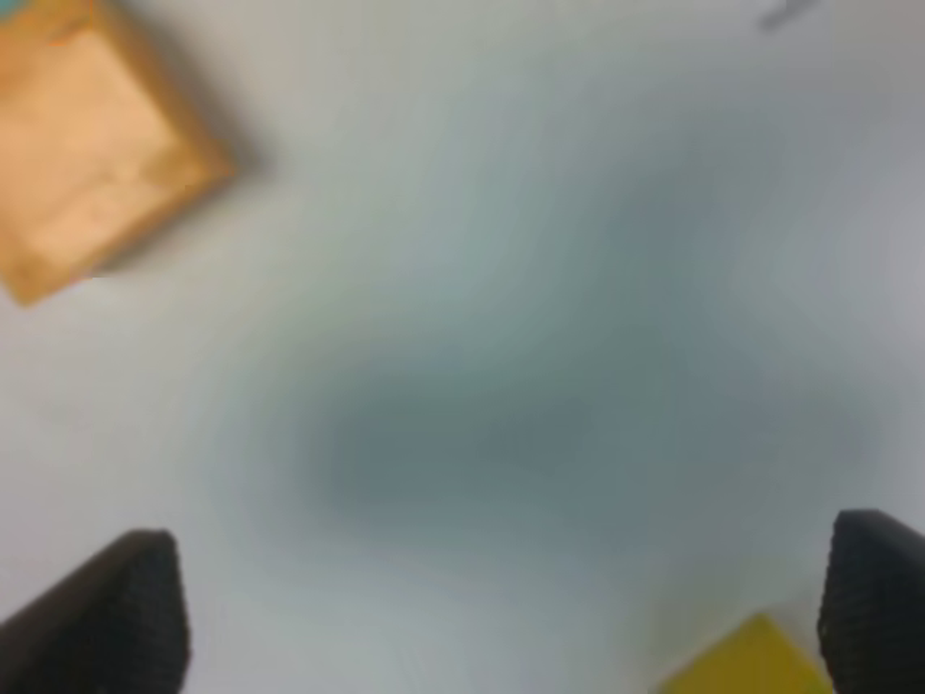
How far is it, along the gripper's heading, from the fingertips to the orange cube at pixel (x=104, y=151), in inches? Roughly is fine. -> 3 inches
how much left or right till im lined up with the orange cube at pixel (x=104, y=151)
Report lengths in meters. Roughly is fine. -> Left: 0.07 meters
